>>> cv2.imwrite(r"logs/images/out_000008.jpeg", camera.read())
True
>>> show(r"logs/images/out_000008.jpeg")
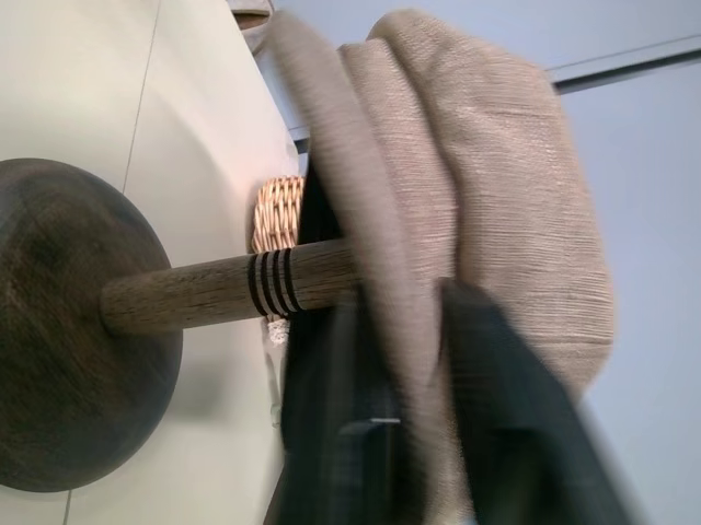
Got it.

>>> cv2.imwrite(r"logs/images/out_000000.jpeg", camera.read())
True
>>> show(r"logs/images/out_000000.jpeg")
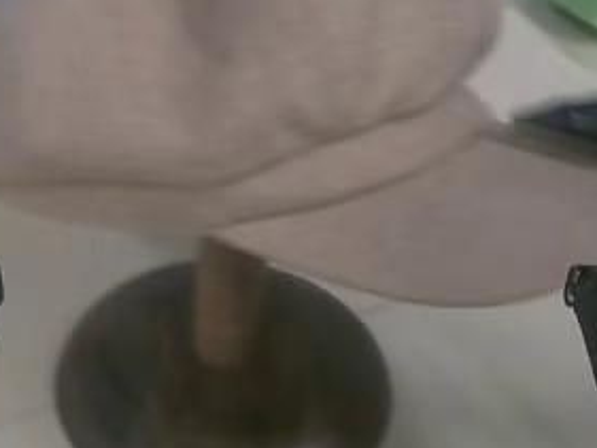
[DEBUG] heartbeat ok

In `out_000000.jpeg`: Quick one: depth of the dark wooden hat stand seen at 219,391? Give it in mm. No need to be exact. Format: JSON {"result_mm": 362}
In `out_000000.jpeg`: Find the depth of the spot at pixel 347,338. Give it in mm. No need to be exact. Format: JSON {"result_mm": 397}
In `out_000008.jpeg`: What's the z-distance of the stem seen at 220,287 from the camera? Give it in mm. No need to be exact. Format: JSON {"result_mm": 140}
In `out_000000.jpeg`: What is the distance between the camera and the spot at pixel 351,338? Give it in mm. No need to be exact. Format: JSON {"result_mm": 398}
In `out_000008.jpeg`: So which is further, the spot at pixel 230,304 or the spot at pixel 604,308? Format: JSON {"result": "spot at pixel 230,304"}
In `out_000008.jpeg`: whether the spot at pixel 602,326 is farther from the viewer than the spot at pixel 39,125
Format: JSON {"result": false}
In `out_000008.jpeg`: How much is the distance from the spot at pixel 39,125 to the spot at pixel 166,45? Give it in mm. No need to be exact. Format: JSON {"result_mm": 206}
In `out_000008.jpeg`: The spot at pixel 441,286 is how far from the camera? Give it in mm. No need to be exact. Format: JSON {"result_mm": 87}
